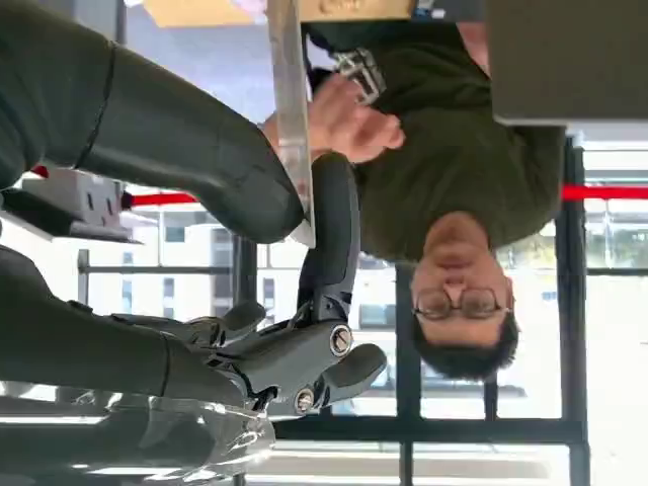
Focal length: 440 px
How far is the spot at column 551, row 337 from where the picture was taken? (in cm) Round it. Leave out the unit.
306
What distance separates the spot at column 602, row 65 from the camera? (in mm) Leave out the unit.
303
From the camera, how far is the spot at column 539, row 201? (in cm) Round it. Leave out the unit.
91
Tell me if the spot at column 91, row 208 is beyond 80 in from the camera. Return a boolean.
false
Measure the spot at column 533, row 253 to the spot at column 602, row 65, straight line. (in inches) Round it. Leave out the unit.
122
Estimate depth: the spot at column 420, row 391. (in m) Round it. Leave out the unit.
3.20
